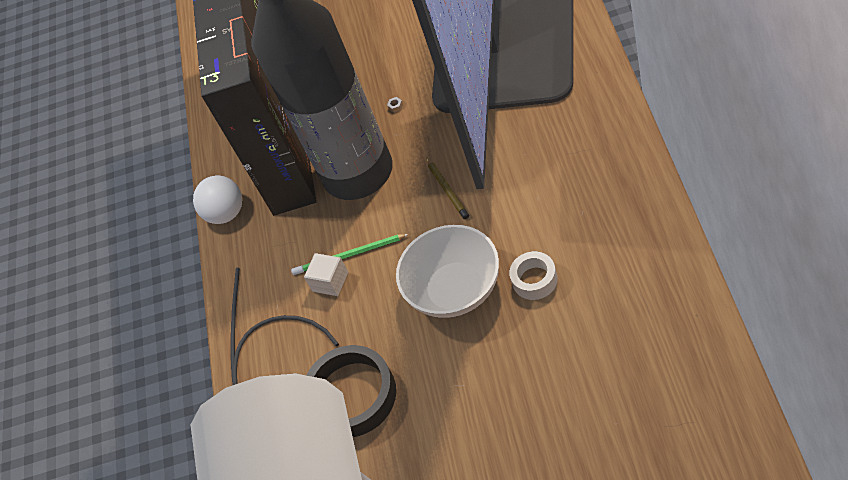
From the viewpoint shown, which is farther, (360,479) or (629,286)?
(629,286)

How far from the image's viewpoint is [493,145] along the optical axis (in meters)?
1.33

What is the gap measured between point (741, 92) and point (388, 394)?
2.152 ft

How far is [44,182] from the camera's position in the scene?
261.9 centimetres

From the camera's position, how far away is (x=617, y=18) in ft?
8.12

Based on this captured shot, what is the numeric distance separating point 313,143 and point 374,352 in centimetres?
24.4

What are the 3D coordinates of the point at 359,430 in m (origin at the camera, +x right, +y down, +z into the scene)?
(-0.065, 0.191, 1.146)

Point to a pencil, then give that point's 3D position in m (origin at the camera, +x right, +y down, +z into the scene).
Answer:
(356, 251), at (-0.075, 0.013, 1.279)

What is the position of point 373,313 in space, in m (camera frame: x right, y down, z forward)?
(-0.054, 0.079, 1.234)

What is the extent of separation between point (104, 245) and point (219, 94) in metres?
1.38

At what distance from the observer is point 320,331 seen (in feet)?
4.06

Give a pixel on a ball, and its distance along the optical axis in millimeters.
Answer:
(217, 199), 1315 millimeters

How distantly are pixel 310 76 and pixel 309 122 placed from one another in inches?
2.75

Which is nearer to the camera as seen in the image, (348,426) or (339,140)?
(348,426)

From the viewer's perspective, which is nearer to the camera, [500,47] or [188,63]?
[500,47]

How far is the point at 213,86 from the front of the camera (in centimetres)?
117.7

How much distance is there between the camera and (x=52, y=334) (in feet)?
7.75

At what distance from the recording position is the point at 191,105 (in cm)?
148.5

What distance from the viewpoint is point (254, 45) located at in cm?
116.2
